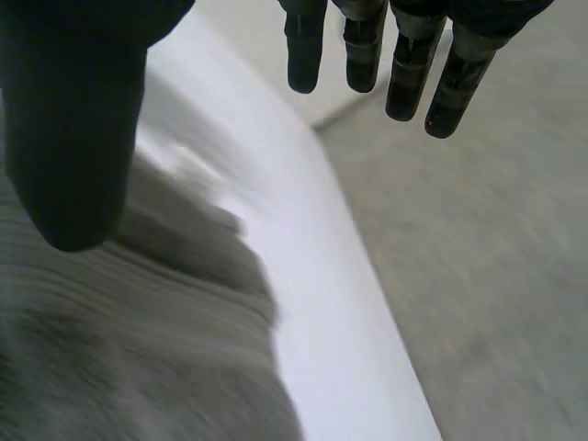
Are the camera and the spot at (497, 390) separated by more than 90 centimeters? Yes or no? No.
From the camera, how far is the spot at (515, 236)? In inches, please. Its depth is about 23.1 inches.
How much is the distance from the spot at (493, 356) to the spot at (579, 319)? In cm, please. Close to 12.5 centimeters.
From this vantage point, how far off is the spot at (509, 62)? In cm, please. The camera is 69.9 centimeters from the spot at (509, 62).
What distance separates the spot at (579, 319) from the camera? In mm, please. 504 millimeters or so.
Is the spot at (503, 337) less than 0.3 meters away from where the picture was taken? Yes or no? No.
